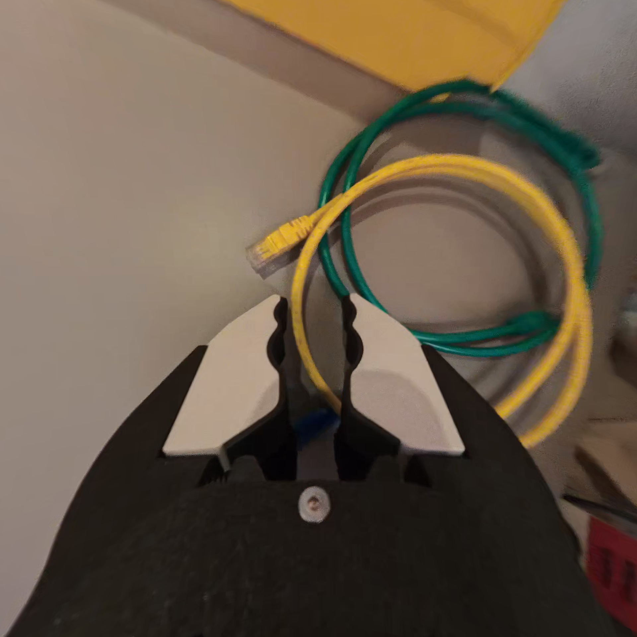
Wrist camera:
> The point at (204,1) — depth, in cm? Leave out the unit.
15.6
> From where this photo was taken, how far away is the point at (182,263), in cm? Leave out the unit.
14.8
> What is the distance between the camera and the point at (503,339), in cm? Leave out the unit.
17.7
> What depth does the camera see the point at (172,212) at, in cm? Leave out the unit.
14.9
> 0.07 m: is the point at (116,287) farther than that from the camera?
yep
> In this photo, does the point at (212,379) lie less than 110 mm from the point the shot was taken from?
yep
